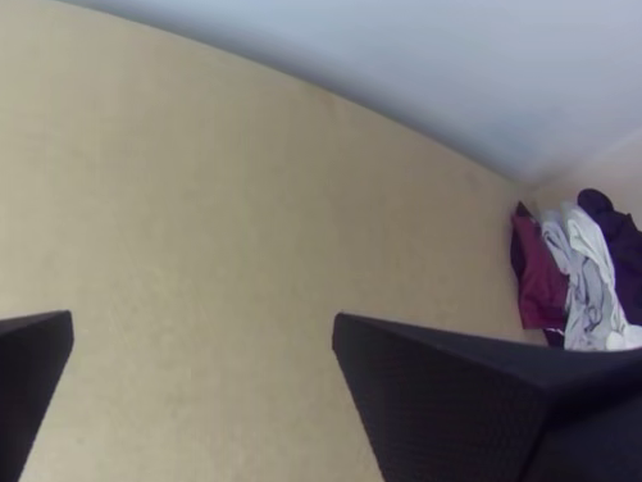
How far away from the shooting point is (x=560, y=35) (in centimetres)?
58.5

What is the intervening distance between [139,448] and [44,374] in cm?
18.4

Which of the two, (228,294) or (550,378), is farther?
(228,294)

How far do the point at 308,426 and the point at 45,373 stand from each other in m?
0.266

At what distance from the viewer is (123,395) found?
0.768 feet

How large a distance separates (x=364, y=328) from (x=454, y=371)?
3.3cm

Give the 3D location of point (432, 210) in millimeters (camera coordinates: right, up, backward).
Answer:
(140, 35, -539)

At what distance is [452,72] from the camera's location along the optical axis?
0.651 meters

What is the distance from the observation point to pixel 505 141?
87.3 centimetres

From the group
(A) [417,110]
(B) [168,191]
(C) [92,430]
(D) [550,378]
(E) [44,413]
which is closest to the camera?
(D) [550,378]

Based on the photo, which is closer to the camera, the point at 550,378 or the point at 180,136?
the point at 550,378

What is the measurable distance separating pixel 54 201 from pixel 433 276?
394 millimetres

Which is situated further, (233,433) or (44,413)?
(233,433)

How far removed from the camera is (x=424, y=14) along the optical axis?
0.531m

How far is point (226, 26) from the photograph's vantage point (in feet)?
1.631

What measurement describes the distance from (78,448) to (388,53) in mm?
598

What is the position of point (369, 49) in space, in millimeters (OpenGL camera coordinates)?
(80, 264, -583)

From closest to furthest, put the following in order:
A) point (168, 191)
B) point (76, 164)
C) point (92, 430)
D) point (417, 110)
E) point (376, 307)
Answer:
point (92, 430), point (76, 164), point (168, 191), point (376, 307), point (417, 110)

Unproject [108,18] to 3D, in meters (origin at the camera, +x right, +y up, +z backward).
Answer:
(-0.176, 0.195, -0.316)

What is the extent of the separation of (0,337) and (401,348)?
75 millimetres

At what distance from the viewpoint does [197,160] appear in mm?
329

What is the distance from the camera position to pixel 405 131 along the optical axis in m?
0.566

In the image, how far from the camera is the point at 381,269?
0.432 meters
